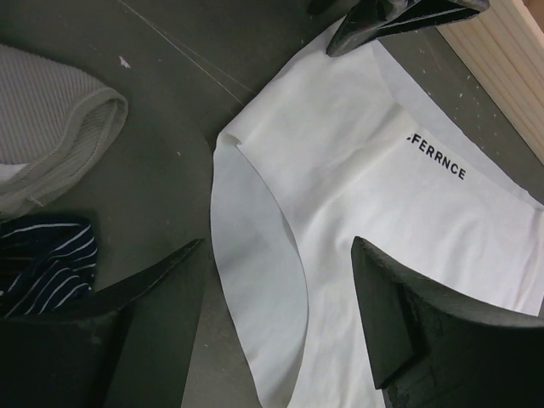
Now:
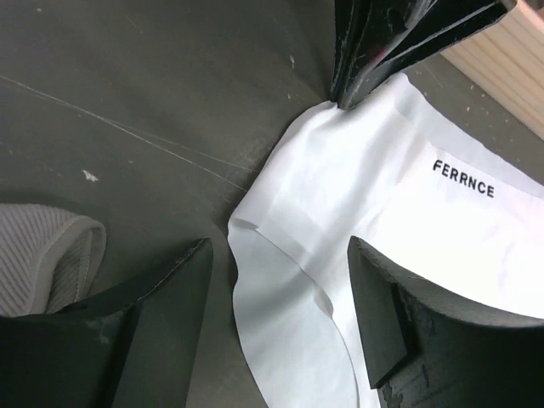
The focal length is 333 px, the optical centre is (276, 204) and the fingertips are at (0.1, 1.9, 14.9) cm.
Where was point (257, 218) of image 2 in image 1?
[242, 136]
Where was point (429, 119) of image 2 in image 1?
[414, 95]
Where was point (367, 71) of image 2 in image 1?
[355, 35]
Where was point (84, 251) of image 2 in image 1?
[108, 120]
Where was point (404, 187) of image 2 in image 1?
[381, 152]
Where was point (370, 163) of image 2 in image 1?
[349, 118]
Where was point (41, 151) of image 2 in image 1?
[89, 32]
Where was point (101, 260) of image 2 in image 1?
[120, 130]
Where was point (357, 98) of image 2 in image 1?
[344, 51]
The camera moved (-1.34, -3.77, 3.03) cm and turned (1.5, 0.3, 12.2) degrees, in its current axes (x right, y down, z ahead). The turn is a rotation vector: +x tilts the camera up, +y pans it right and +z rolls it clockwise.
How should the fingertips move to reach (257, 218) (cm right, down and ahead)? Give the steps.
In image 1: (242, 136)
Lens distortion: small
With the camera's turn undone = (242, 136) rotated by (-1.5, -0.3, -12.2) degrees = (228, 154)
Parallax in y = 154 - 218 = -64 px
Pixels from centre = 154 - 204 = -50 px
Depth = (focal length × move down - pixels from centre × move ahead) / parallax = (333 × (-3.77) - (-50) × 3.03) / (-64) = (-1255.41 - (-151.5)) / (-64) = -1103.91 / (-64) = 17.2 cm
Right of the camera = (x - centre x) × depth / focal length = (257 - 276) × 17.2 / 333 = -1.0 cm
Down from the camera = (y - centre y) × depth / focal length = (218 - 204) × 17.2 / 333 = 0.7 cm
Offset = (right, down, depth) - fingertips = (-1.0, 0.7, 17.2) - (0.1, 1.9, 14.9) = (-1.1, -1.2, 2.3) cm
Between the fingers? no
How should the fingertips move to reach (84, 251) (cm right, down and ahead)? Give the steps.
In image 1: (108, 120)
Lens distortion: small
With the camera's turn undone = (108, 120) rotated by (-1.5, -0.3, -12.2) degrees = (94, 166)
Parallax in y = 166 - 251 = -85 px
Pixels from centre = 166 - 204 = -38 px
Depth = (focal length × move down - pixels from centre × move ahead) / parallax = (333 × (-3.77) - (-38) × 3.03) / (-85) = (-1255.41 - (-115.14)) / (-85) = -1140.27 / (-85) = 13.4 cm
Right of the camera = (x - centre x) × depth / focal length = (84 - 276) × 13.4 / 333 = -7.7 cm
Down from the camera = (y - centre y) × depth / focal length = (251 - 204) × 13.4 / 333 = 1.9 cm
Offset = (right, down, depth) - fingertips = (-7.7, 1.9, 13.4) - (0.1, 1.9, 14.9) = (-7.8, 0.0, -1.5) cm
Between the fingers? no
